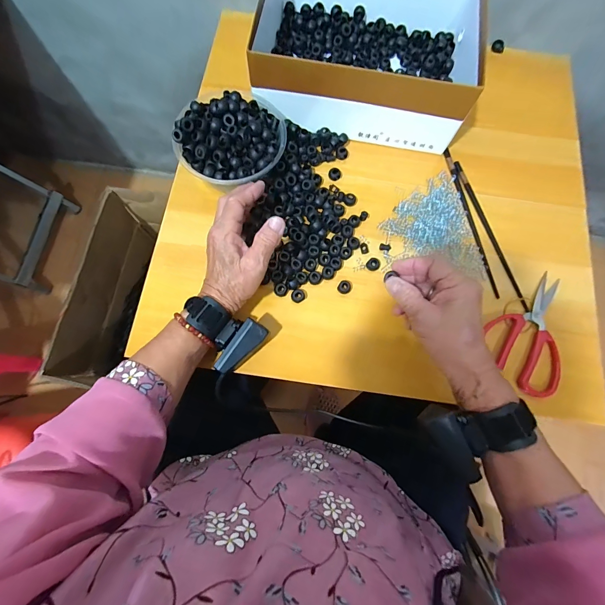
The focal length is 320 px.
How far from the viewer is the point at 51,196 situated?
2.926ft

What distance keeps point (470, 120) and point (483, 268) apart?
0.845 feet

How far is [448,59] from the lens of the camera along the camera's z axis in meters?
0.49

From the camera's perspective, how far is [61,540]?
0.21 metres

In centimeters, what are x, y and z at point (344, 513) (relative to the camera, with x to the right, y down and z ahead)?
(3.8, 19.2, 28.9)

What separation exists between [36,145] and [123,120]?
283mm

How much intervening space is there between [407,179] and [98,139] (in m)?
1.01

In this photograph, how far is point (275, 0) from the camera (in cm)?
49.7

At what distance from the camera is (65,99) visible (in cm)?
85.3

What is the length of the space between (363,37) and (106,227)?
0.62 metres

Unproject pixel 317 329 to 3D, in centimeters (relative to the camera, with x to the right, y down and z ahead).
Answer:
(1.9, 3.4, 40.9)

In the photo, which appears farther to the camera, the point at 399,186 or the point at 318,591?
the point at 399,186

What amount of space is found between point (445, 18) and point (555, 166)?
290 millimetres

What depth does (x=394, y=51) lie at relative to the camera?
1.687 ft

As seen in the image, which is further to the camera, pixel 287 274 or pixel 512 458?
pixel 287 274

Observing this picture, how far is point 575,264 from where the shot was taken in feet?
1.44

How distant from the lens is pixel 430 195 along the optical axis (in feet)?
1.49

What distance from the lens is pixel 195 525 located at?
254mm

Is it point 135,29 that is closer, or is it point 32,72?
point 135,29

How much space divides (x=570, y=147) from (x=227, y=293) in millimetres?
557

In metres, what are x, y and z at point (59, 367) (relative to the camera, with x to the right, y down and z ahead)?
(-0.495, 0.132, 0.646)

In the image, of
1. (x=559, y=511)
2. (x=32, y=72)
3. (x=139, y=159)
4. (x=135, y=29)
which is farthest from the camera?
(x=139, y=159)

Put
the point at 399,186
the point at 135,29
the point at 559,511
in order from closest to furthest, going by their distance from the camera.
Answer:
the point at 559,511 → the point at 399,186 → the point at 135,29
